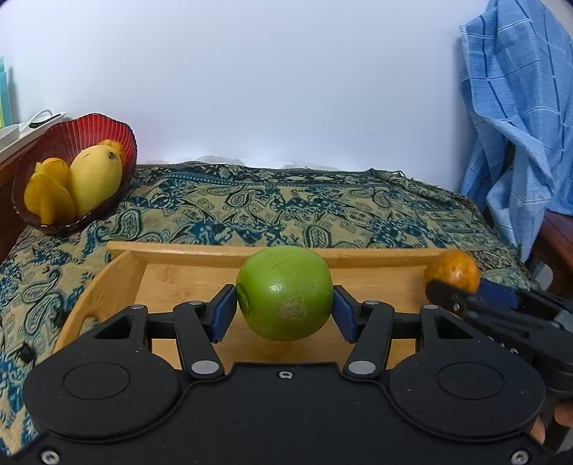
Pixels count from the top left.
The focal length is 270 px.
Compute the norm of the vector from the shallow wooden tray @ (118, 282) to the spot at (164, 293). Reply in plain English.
The vector from the shallow wooden tray @ (118, 282) to the spot at (164, 293) has a length of 1.7 inches.
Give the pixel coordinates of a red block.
I can't answer that: there isn't a red block in the photo.
